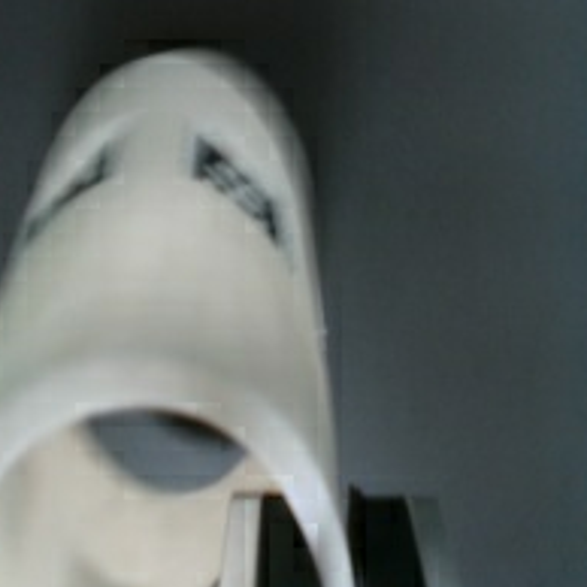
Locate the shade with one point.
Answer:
[167, 337]

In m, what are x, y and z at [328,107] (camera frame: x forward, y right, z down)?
(0.155, 0.011, -0.034)

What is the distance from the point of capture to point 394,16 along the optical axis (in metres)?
0.150

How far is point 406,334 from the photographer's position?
16.9 centimetres

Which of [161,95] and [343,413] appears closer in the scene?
[161,95]

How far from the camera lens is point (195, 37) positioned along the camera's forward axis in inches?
5.97

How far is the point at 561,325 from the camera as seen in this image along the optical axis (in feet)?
0.550

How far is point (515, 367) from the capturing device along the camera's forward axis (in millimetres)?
171

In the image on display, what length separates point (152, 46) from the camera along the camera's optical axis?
0.152m

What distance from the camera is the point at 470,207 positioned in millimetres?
160

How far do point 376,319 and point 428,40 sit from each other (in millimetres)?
55

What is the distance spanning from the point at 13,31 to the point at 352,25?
0.352 feet

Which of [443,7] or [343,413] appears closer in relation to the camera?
[443,7]

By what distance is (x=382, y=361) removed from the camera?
171mm

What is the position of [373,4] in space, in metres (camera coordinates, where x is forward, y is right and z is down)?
(0.149, 0.025, -0.051)

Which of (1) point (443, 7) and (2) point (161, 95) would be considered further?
(1) point (443, 7)

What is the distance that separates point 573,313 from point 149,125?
0.145 metres

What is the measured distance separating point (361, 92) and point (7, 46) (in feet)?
0.372
